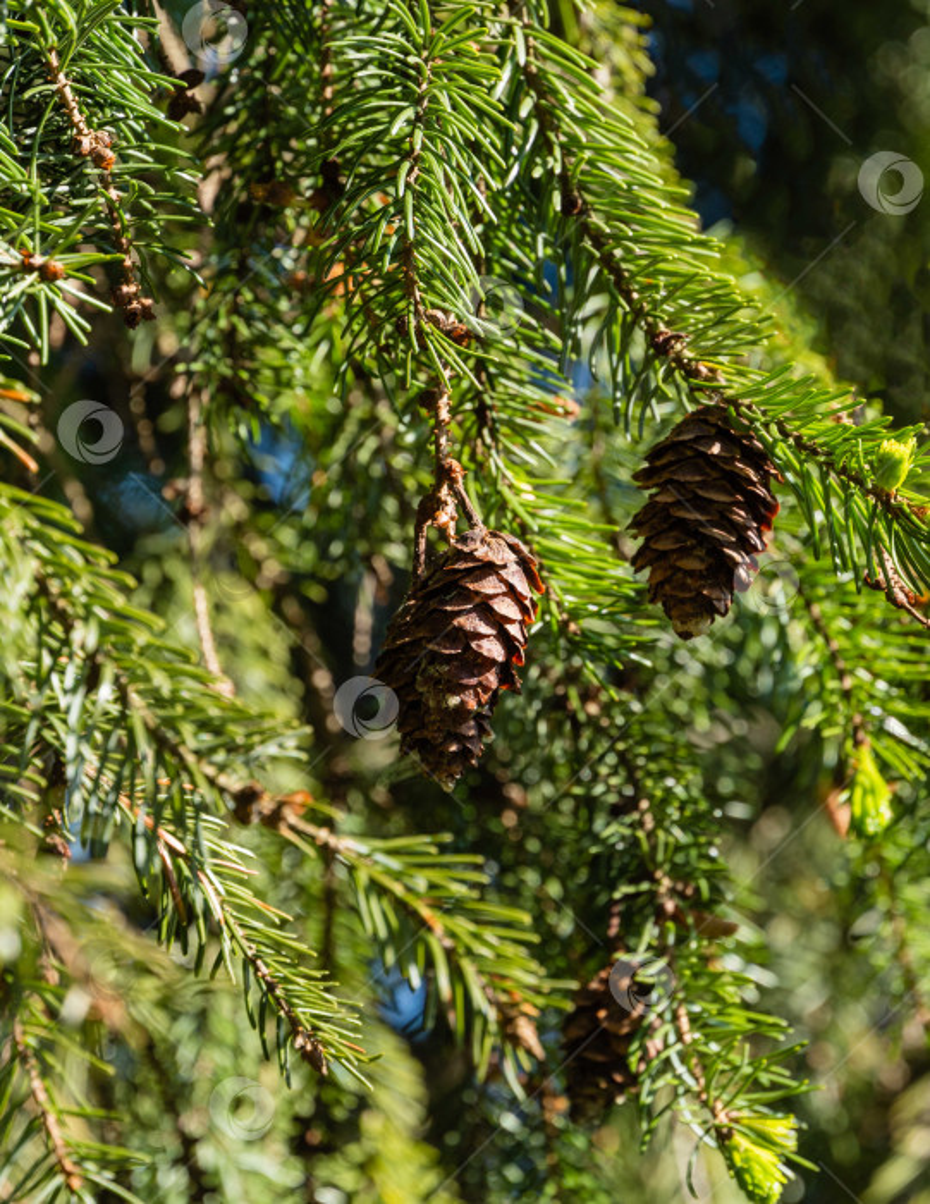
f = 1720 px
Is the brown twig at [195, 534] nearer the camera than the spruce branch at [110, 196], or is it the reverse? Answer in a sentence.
When the brown twig at [195, 534] and the spruce branch at [110, 196] are compared by distance to the camera, the closer is the spruce branch.
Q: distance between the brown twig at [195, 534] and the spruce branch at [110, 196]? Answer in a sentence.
In the real scene, the brown twig at [195, 534] and the spruce branch at [110, 196] are separated by 19.9 centimeters, point to point.
